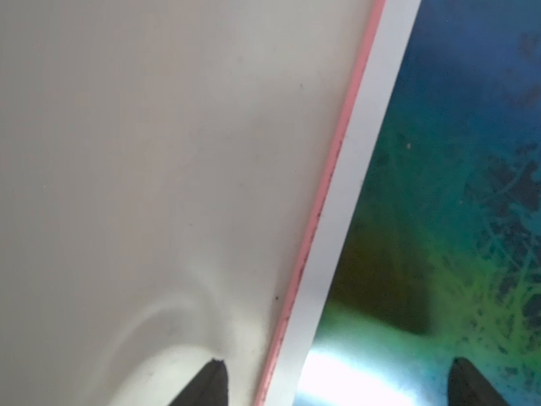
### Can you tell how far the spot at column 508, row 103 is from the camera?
83 mm.

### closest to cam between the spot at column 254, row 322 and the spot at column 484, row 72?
The spot at column 484, row 72.

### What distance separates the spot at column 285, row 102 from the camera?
94 mm.

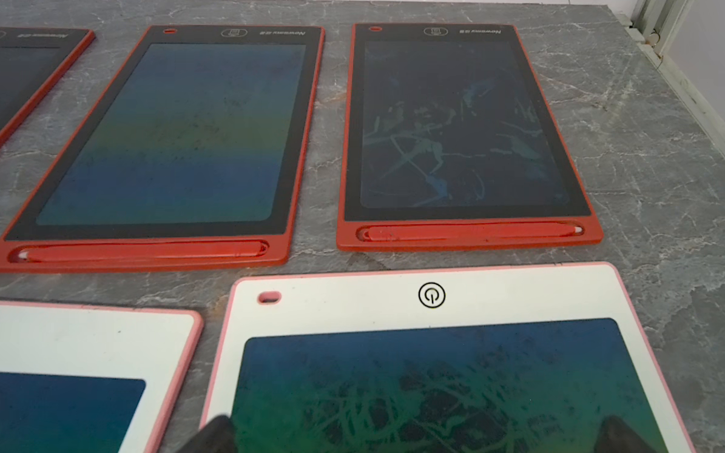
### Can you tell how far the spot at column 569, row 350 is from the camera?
173 mm.

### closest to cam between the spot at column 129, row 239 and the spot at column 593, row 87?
The spot at column 129, row 239.

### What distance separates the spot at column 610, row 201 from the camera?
223 mm.

